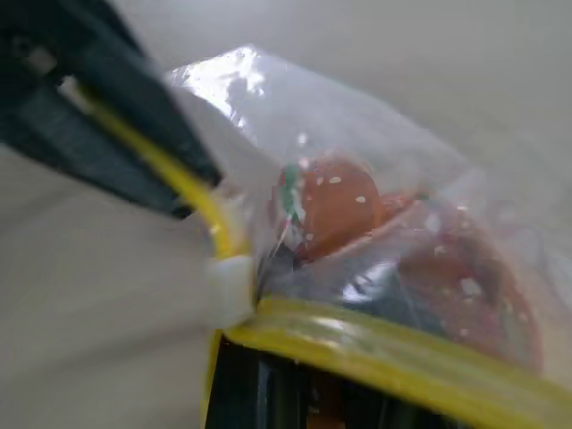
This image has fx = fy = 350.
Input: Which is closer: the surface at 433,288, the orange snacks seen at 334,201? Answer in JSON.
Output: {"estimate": "surface at 433,288"}
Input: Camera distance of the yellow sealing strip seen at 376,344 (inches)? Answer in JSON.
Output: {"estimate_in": 2.2}
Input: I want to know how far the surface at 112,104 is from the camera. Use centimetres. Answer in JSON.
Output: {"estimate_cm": 7.3}
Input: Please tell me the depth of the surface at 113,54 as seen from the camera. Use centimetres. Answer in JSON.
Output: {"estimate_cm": 7.2}
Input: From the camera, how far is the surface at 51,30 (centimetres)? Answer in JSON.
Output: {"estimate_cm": 6.9}
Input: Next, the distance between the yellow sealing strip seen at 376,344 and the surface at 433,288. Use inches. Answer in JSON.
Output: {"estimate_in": 1.1}
